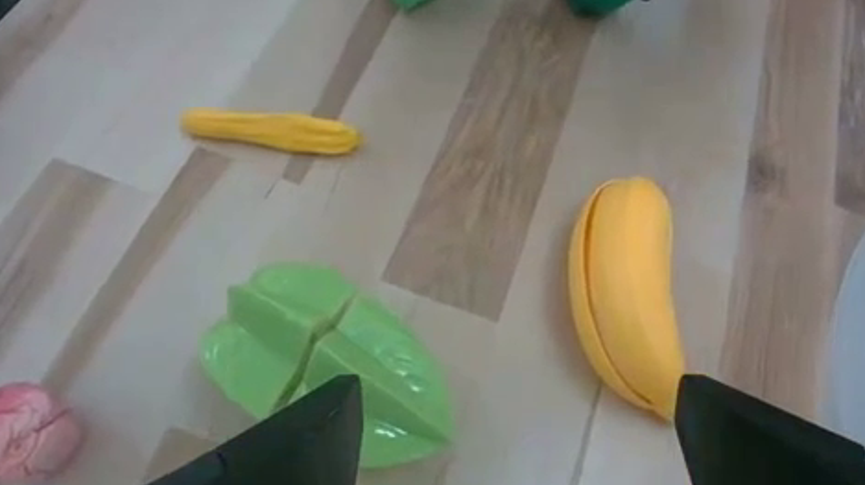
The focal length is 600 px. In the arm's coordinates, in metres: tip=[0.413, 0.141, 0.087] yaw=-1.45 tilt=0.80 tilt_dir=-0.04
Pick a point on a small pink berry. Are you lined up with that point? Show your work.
Small pink berry: pixel (17, 437)
Spot straight below the gripper: (446, 477)
Gap right in the image ≈ -0.122 m
Gap up in the image ≈ 0.003 m
Image right, in the arm's axes = (cos(yaw), sin(yaw)) = (cos(-1.45), sin(-1.45)) = (0.121, -0.993)
Image up, in the arm's axes = (-sin(yaw), cos(yaw)) = (0.993, 0.121)
Move = gap right × image right + gap up × image up = -0.122 × (0.121, -0.993) + 0.003 × (0.993, 0.121) = (-0.012, 0.122) m
Goal = tip + move = (0.413, 0.141) + (-0.012, 0.122) = (0.401, 0.263) m
Distance to move = √((-0.012)² + 0.122²) = 0.123 m
Lined up (within 0.02 m)? 0.123 ≥ 0.02, so no
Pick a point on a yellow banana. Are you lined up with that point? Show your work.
Yellow banana: pixel (620, 244)
Spot straight below the gripper: (446, 477)
Gap right in the image ≈ 0.056 m
Gap up in the image ≈ 0.077 m
Image right, in the arm's axes = (cos(yaw), sin(yaw)) = (cos(-1.45), sin(-1.45)) = (0.121, -0.993)
Image up, in the arm's axes = (-sin(yaw), cos(yaw)) = (0.993, 0.121)
Move = gap right × image right + gap up × image up = 0.056 × (0.121, -0.993) + 0.077 × (0.993, 0.121) = (0.083, -0.046) m
Goal = tip + move = (0.413, 0.141) + (0.083, -0.046) = (0.496, 0.095) m
Distance to move = √(0.083² + (-0.046)²) = 0.095 m
Lined up (within 0.02 m)? 0.095 ≥ 0.02, so no
